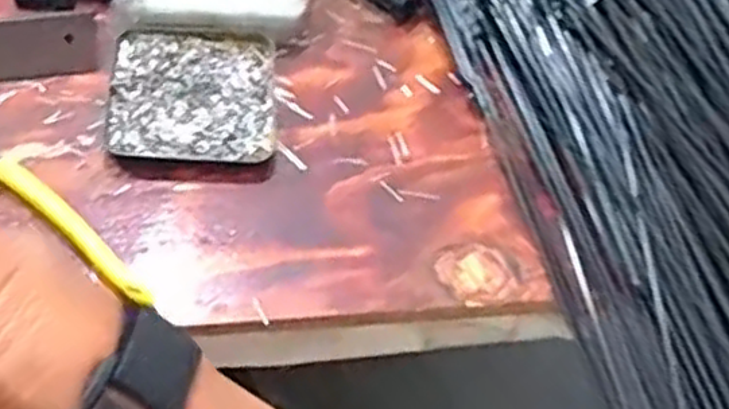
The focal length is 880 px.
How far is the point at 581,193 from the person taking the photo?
0.496 metres

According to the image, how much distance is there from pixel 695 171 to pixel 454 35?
0.147 m

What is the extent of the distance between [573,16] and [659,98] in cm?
6.1

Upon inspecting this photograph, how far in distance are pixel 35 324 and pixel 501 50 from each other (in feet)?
1.197

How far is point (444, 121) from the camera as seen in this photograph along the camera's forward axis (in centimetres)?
51.6

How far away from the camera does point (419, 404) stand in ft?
3.773

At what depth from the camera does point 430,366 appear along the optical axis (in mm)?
1140

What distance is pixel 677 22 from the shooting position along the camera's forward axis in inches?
19.35

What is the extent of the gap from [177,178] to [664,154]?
0.251 m

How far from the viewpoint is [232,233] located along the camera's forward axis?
1.511ft

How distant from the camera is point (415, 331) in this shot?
1.648 ft

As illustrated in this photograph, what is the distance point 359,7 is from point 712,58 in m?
0.196

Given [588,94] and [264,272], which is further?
[588,94]

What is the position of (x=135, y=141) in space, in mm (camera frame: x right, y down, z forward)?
(-125, -34, 469)

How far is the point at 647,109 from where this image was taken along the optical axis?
494 millimetres

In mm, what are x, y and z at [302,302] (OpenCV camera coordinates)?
(-32, 48, 450)

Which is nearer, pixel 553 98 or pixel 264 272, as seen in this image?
pixel 264 272

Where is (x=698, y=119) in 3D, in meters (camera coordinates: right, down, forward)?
(0.164, -0.046, 0.485)

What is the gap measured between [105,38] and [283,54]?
11.2 cm

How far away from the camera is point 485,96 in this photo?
1.713 ft
